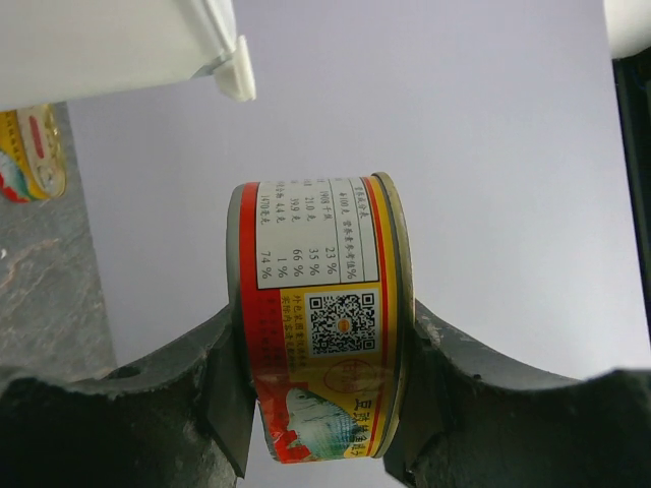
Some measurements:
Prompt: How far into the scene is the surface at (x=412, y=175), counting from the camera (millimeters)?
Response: The surface at (x=412, y=175) has a depth from the camera of 687 mm.

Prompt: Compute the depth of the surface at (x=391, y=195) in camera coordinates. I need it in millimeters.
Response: Measured from the camera, the surface at (x=391, y=195) is 106 mm away.

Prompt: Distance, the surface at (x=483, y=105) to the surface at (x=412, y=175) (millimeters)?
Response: As the crow flies, the surface at (x=483, y=105) to the surface at (x=412, y=175) is 177 mm.

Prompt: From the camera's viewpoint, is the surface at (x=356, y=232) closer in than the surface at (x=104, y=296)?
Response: Yes.

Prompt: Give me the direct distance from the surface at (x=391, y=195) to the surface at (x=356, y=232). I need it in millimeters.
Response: The 3D distance between the surface at (x=391, y=195) and the surface at (x=356, y=232) comes to 17 mm.

